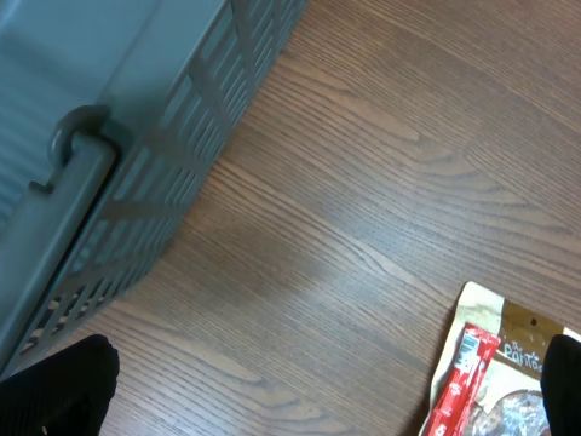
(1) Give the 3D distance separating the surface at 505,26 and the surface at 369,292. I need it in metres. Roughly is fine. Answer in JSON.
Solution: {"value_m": 0.31}
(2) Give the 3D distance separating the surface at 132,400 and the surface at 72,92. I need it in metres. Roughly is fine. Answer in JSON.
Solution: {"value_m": 0.30}
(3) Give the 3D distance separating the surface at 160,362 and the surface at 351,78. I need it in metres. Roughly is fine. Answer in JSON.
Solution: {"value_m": 0.33}
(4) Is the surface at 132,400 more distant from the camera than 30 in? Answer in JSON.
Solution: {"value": false}
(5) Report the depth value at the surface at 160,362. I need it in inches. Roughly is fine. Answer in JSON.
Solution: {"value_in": 15}
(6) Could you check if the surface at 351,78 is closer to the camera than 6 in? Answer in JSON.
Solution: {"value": false}
